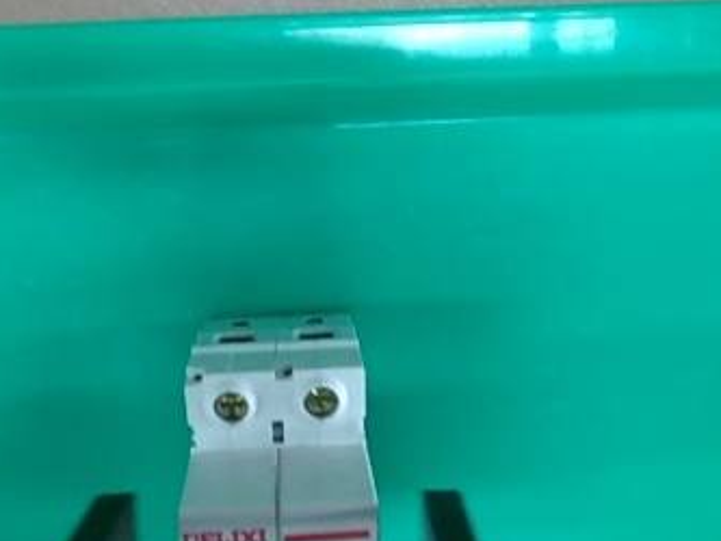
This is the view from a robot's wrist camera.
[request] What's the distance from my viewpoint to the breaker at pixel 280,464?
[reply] That's 162 millimetres.
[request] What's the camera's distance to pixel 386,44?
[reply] Roughly 159 millimetres from the viewpoint.
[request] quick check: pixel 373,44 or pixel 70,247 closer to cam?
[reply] pixel 373,44
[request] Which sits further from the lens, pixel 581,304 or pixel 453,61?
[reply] pixel 581,304
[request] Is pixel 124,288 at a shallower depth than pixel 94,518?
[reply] no
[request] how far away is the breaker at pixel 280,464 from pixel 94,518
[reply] ~35 millimetres
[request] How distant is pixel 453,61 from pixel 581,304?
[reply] About 78 millimetres, straight-line.
